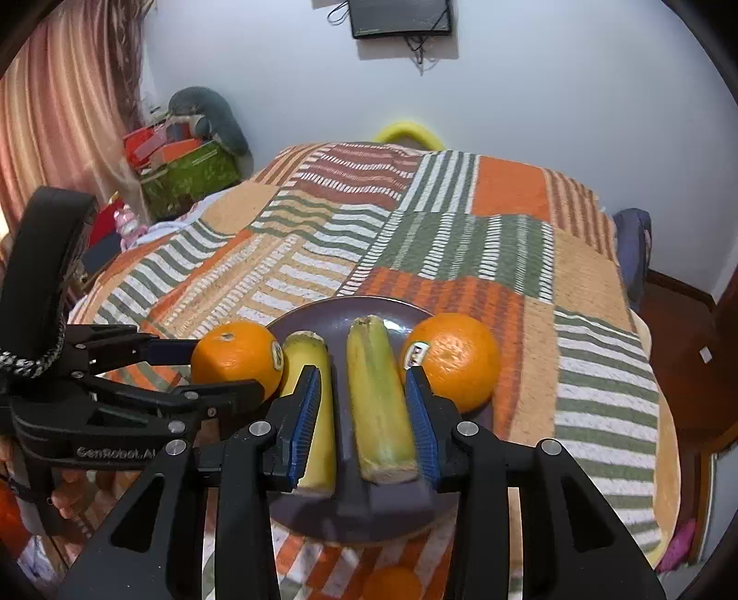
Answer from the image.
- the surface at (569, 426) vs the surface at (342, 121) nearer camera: the surface at (569, 426)
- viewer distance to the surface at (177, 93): 102.0 cm
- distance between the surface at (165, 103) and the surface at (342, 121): 125.0 cm
